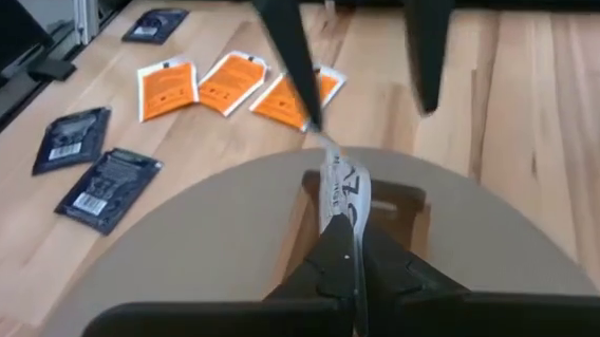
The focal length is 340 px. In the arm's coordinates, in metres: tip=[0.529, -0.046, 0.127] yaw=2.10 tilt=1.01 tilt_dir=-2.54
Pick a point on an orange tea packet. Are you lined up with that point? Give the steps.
Orange tea packet: pixel (276, 105)
Where the gripper would land if lowered vertically: (349, 230)
Offset right in the image ≈ -0.066 m
Offset up in the image ≈ 0.202 m
Image right, in the arm's axes = (cos(yaw), sin(yaw)) = (cos(2.10), sin(2.10)) = (-0.505, 0.863)
Image up, in the arm's axes = (-sin(yaw), cos(yaw)) = (-0.863, -0.505)
Move = offset right × image right + offset up × image up = -0.066 × (-0.505, 0.863) + 0.202 × (-0.863, -0.505) = (-0.141, -0.159) m
Target = tip + move = (0.529, -0.046) + (-0.141, -0.159) = (0.388, -0.205) m
Length of the move = √((-0.141)² + (-0.159)²) = 0.213 m
Lined up (within 0.02 m)? 0.213 ≥ 0.02, so no
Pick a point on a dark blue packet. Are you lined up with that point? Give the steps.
Dark blue packet: pixel (98, 201)
Where the gripper would land if lowered vertically: (349, 230)
Offset right in the image ≈ -0.213 m
Offset up in the image ≈ 0.104 m
Image right, in the arm's axes = (cos(yaw), sin(yaw)) = (cos(2.10), sin(2.10)) = (-0.505, 0.863)
Image up, in the arm's axes = (-sin(yaw), cos(yaw)) = (-0.863, -0.505)
Move = offset right × image right + offset up × image up = -0.213 × (-0.505, 0.863) + 0.104 × (-0.863, -0.505) = (0.018, -0.236) m
Target = tip + move = (0.529, -0.046) + (0.018, -0.236) = (0.547, -0.282) m
Length of the move = √(0.018² + (-0.236)²) = 0.237 m
Lined up (within 0.02 m)? 0.237 ≥ 0.02, so no
